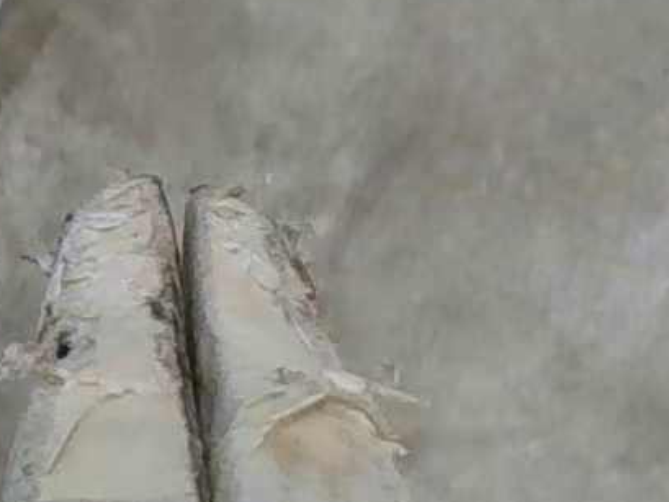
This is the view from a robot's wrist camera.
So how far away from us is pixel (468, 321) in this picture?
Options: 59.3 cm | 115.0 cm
59.3 cm
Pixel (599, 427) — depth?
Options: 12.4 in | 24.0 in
24.0 in
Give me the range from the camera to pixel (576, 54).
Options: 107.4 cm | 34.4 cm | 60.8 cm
60.8 cm
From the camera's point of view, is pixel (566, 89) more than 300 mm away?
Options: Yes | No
Yes
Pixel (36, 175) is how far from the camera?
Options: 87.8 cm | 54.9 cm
54.9 cm
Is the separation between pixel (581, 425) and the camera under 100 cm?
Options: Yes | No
Yes
